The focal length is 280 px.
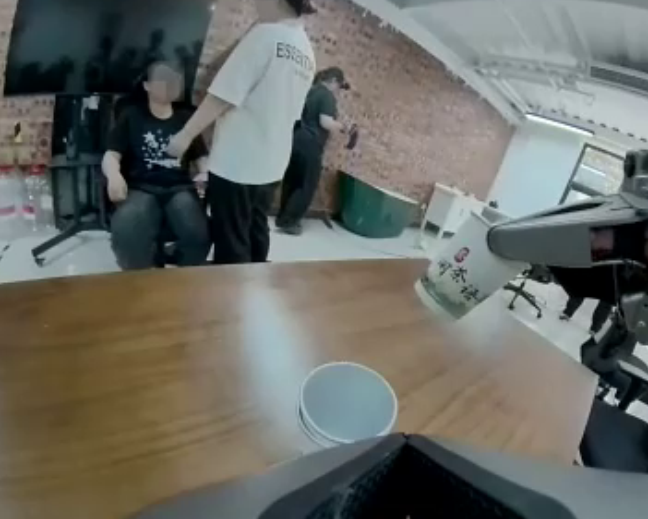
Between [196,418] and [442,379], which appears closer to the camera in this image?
[196,418]

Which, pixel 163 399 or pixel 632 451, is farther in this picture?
pixel 632 451

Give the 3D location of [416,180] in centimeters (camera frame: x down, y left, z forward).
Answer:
(-122.6, -133.6, 399.2)

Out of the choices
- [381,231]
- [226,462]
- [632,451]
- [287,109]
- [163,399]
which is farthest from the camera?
[381,231]

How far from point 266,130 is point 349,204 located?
2.264 meters

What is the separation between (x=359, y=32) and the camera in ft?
8.803

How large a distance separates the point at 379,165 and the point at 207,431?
147.28 inches

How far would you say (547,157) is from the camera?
3920mm

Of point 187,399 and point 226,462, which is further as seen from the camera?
point 187,399

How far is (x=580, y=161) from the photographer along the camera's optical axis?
11.290 feet

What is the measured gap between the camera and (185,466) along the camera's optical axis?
205 millimetres

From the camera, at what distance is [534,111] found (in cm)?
393.3

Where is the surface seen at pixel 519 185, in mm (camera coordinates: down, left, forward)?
(-1527, -3609, 4388)

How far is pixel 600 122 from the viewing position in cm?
289.6

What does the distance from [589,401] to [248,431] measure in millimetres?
568

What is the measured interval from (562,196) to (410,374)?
5.382m

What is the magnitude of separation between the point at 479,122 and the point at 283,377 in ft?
17.006

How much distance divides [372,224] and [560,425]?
10.138 ft

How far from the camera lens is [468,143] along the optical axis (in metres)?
4.134

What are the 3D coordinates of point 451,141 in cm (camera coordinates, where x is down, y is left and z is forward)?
(-193.6, -191.2, 396.6)

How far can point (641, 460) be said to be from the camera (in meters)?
0.385

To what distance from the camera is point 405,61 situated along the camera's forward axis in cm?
306.2

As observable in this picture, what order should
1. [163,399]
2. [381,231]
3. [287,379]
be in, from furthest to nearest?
[381,231] → [287,379] → [163,399]
